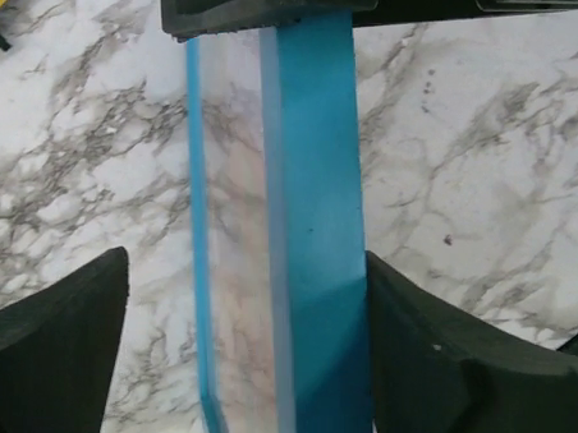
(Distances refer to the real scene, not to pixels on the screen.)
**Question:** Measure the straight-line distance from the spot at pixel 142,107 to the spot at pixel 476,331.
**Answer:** about 40.6 centimeters

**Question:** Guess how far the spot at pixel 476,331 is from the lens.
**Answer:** about 8.9 centimeters

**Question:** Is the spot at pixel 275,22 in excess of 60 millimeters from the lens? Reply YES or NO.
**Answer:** YES

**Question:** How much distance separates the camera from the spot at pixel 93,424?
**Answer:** about 12.0 centimeters

